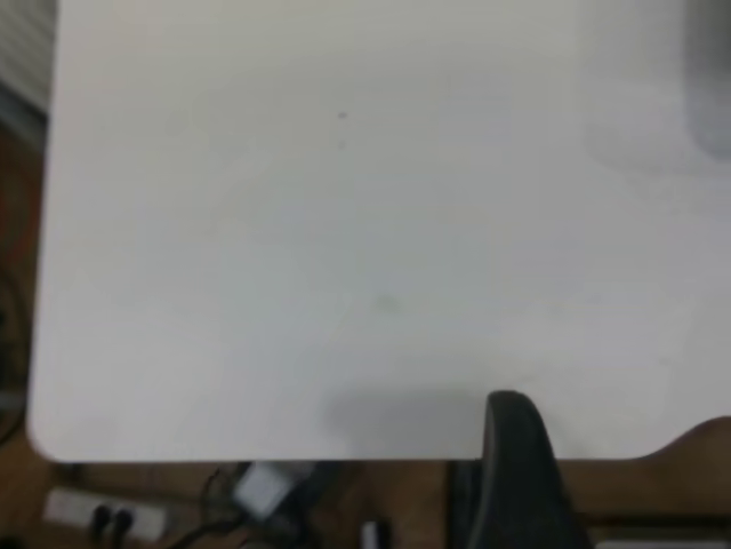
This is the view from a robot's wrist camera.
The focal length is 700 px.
- Tell me if pixel (633, 97) is farther away than pixel (131, 484). (yes/no)
- no
- Report the depth value at pixel (107, 407). Measure in centimetres. Tell me briefly.
- From where the picture was taken, pixel (107, 407) is about 47.4cm away.
- What's the range from the camera to pixel (659, 220), in centimetres? Tell me briefly.
- In this image, the depth of pixel (659, 220) is roughly 44.8cm.
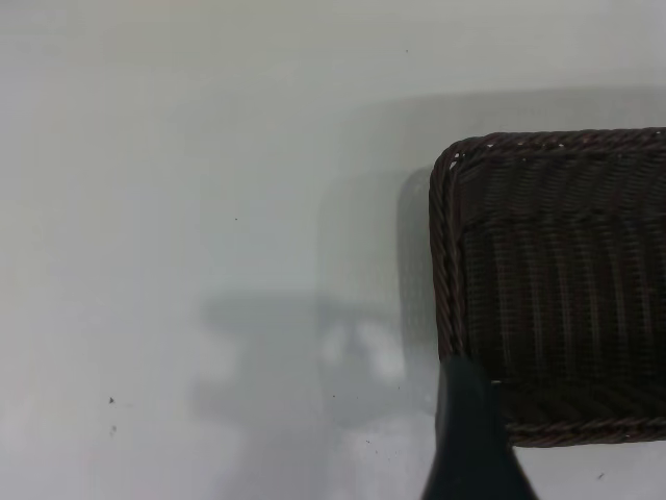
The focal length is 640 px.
- Report the depth value at pixel (147, 197). Measure in centimetres. Tell me briefly.
- From where the picture was taken, pixel (147, 197) is about 51.1cm away.
- What's the range from the camera to pixel (606, 252), in centimetres? Tell me briefly.
- In this image, the depth of pixel (606, 252) is roughly 50.3cm.
